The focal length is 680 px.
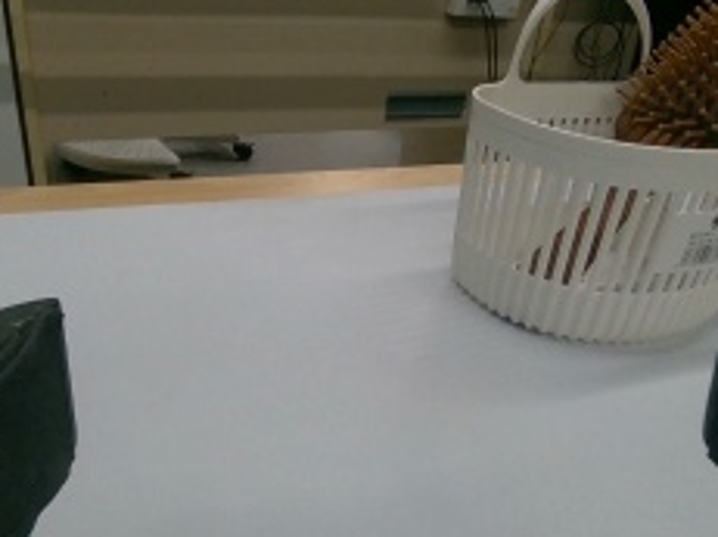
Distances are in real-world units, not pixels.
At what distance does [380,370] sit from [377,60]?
1.38 meters

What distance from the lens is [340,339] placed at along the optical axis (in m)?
0.32

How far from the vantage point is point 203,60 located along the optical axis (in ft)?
4.63

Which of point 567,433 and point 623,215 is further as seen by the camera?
point 623,215

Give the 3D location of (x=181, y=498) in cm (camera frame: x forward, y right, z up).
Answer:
(22.2, -6.0, -7.8)

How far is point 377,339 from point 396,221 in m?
0.14

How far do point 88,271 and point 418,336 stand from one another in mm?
175

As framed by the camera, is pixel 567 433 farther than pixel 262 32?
No

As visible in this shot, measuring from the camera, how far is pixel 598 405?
11.55 inches

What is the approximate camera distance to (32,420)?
2.99 inches

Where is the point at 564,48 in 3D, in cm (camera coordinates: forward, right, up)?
(173.2, 51.0, 55.2)

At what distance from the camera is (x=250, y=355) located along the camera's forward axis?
29.8 centimetres

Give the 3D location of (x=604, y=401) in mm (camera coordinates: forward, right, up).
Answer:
(295, 105, -58)

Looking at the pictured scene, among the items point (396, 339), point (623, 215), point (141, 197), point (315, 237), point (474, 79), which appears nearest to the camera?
point (623, 215)

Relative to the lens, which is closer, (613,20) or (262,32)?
(262,32)

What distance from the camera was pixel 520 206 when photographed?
0.32 m

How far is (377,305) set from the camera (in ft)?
1.14

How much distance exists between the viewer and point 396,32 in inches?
61.14

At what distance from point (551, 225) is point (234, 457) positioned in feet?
0.56

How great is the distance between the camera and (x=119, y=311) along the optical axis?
31.7 centimetres

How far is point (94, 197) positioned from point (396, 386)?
0.964ft

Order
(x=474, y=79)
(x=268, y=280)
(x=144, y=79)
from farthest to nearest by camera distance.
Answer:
(x=474, y=79)
(x=144, y=79)
(x=268, y=280)

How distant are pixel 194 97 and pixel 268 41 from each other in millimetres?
200
